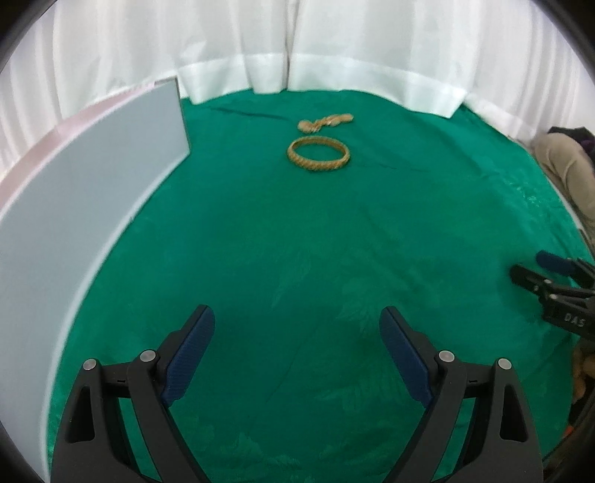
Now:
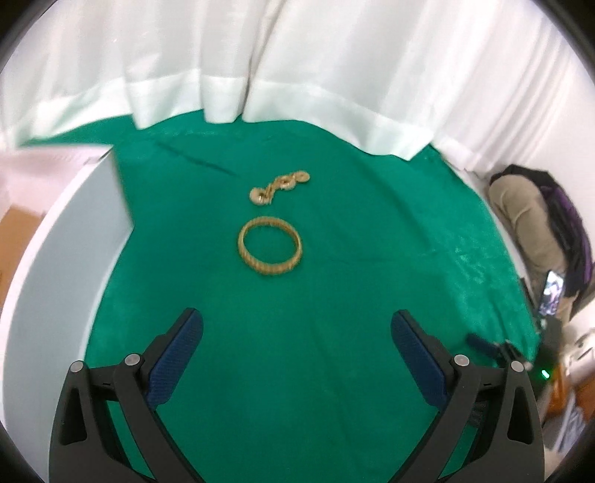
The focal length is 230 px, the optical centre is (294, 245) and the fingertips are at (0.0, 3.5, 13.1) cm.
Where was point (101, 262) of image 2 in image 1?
[156, 164]
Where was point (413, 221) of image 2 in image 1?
[461, 152]
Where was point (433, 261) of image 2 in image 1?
[486, 181]
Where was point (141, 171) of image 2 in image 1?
[198, 123]
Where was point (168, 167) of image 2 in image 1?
[223, 120]
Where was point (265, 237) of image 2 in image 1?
[313, 148]
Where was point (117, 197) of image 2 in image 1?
[178, 117]
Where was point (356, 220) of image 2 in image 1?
[401, 144]
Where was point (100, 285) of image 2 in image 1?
[151, 185]
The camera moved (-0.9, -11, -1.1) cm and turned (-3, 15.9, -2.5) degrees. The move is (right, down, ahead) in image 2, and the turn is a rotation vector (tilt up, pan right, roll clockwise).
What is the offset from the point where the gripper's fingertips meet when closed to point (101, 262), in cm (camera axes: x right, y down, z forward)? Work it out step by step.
Same point in image 1: (156, 164)
Lens distortion: too large to triangulate
Depth ~ 14.7 cm
Right of the camera ~ -16.9 cm
Down from the camera ~ 1.5 cm
Offset = (right, down, depth) - fingertips = (-16.9, 1.5, 14.7) - (0.0, 3.5, 13.1) = (-16.9, -2.0, 1.6) cm
Between the fingers? no
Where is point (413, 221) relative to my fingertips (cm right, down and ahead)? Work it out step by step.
Same point in image 1: (461, 152)
Lens distortion: too large to triangulate
Depth ~ 31.4 cm
Right of the camera ~ 17.9 cm
Down from the camera ~ -3.6 cm
Offset = (right, down, depth) - fingertips = (17.9, -3.6, 31.4) - (0.0, 3.5, 13.1) = (17.9, -7.1, 18.3) cm
Between the fingers? no
